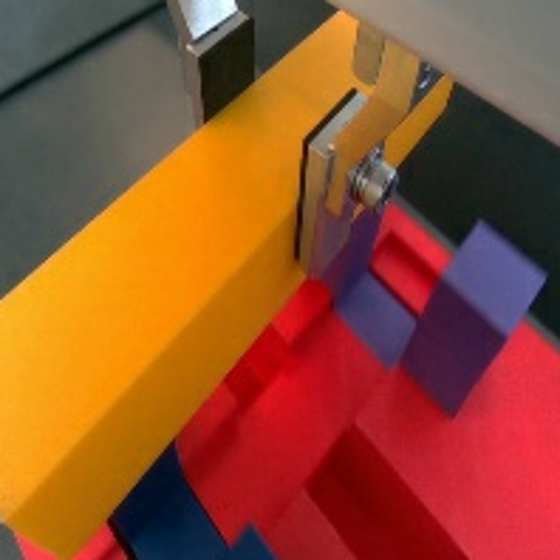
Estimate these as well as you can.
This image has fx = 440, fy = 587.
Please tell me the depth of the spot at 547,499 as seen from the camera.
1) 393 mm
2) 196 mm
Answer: 2)
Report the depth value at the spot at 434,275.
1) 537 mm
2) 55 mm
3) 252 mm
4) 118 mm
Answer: 3)
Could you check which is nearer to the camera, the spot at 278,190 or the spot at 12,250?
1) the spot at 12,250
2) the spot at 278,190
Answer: 2)
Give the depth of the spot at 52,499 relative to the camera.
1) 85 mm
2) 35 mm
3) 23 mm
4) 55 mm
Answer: 1)
